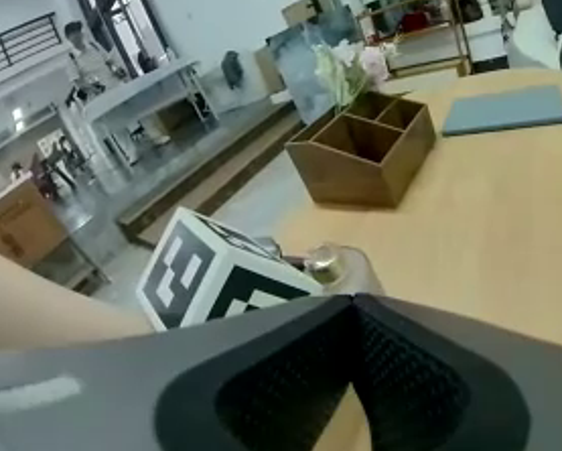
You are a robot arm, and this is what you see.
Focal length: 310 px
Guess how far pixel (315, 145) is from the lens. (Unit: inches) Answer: 15.9in from the camera.
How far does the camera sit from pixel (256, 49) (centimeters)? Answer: 263.7cm, roughly.
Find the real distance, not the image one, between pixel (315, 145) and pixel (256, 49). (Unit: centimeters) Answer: Estimated: 272.8cm.
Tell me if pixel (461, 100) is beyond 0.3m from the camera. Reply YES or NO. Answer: YES
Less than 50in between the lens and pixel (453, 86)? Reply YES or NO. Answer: YES
